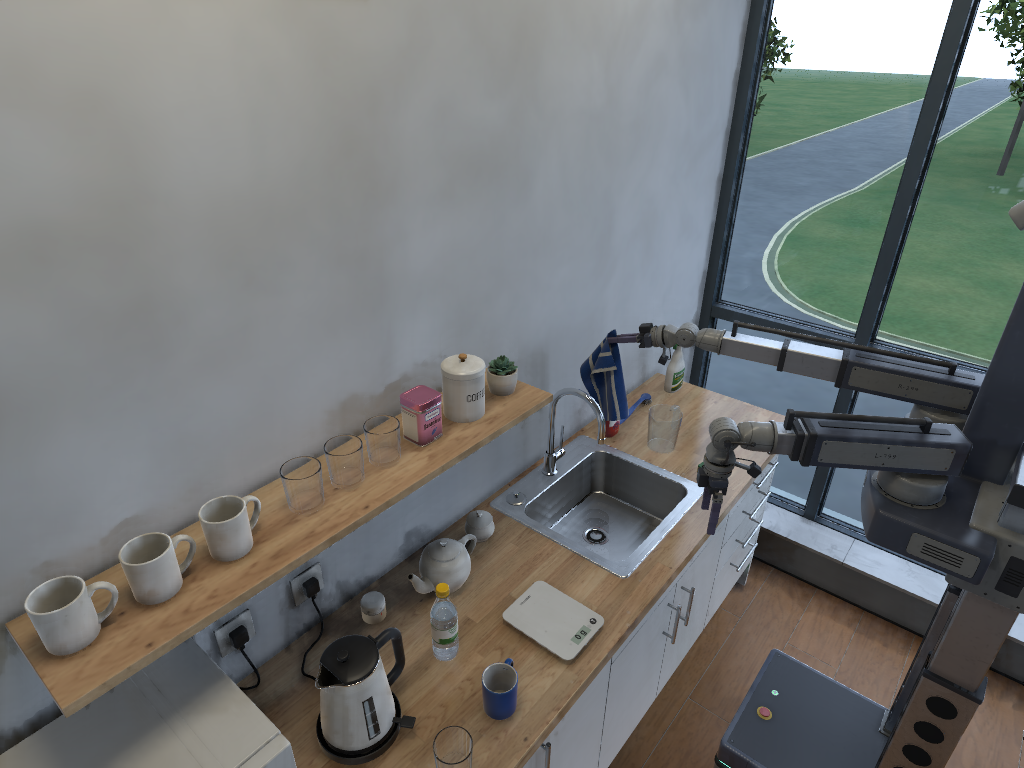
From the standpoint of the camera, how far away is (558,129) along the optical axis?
179.9 cm

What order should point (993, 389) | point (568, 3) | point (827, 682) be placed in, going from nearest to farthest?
point (993, 389), point (568, 3), point (827, 682)

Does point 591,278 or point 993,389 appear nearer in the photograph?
point 993,389

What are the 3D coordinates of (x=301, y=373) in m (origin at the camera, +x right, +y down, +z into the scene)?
(-0.446, -0.022, 1.378)

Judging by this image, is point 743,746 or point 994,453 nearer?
point 994,453

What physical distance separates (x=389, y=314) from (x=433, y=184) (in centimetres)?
31.7

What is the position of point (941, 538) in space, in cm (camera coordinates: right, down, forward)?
(88.4, 31.8, 133.7)

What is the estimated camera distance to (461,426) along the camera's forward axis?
1.605 m

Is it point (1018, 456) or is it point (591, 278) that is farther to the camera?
point (591, 278)

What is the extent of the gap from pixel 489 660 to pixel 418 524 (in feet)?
1.482

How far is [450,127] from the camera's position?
1.487 metres

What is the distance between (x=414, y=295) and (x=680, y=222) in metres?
1.442

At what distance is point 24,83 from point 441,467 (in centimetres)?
97.2

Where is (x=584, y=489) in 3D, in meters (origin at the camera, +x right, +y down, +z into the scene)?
(0.265, 0.385, 2.373)

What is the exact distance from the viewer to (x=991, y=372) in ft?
4.584

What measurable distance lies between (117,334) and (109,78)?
1.270 feet

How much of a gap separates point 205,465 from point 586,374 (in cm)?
122.1

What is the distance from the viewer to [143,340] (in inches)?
43.30

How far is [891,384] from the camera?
5.479 ft

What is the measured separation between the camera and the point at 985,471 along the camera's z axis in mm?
1476

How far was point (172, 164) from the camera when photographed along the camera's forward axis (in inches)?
41.24

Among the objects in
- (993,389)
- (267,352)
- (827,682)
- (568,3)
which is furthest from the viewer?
(827,682)

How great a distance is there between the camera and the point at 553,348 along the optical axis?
2.145m
